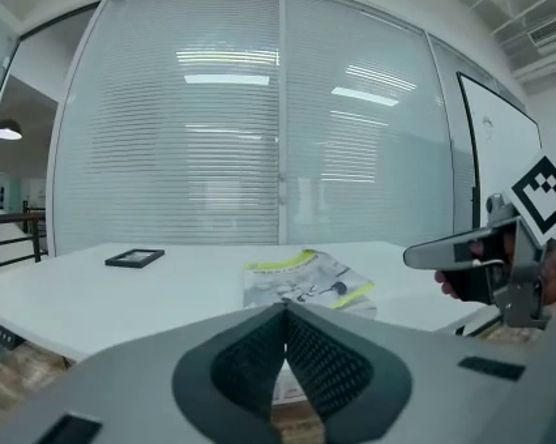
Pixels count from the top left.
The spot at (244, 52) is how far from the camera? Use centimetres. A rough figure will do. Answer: 71 centimetres
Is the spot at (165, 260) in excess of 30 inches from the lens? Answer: nope
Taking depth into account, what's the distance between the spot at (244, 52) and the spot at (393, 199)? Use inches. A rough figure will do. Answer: 39 inches
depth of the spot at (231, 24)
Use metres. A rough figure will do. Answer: 0.68 metres
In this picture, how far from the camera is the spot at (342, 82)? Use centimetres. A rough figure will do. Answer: 79 centimetres
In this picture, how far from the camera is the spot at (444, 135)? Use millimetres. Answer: 902 millimetres
